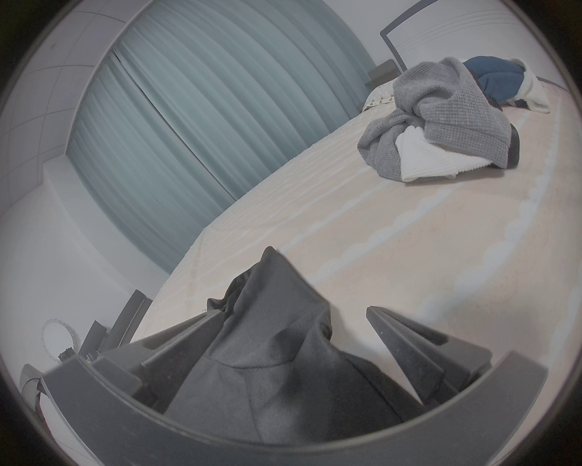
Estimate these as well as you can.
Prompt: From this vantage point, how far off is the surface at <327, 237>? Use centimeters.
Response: 18.3

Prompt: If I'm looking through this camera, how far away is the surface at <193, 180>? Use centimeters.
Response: 125.7

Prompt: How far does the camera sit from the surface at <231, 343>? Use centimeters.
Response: 12.2

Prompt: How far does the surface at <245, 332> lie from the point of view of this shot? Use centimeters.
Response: 12.7

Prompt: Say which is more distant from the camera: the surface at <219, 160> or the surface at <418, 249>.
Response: surface at <219, 160>

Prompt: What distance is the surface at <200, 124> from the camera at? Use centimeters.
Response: 99.5

